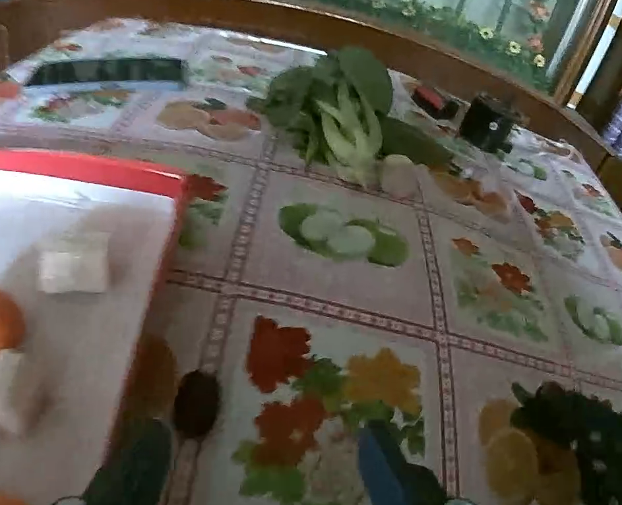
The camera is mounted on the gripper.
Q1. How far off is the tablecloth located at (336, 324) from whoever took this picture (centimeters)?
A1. 20.6 centimeters

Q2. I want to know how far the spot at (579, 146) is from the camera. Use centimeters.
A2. 116.9 centimeters

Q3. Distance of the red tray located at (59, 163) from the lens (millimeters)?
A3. 206 millimeters

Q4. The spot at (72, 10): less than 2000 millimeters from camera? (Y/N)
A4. Y

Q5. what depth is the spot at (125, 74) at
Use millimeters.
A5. 347 millimeters

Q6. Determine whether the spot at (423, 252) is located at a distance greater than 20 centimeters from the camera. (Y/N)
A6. Y

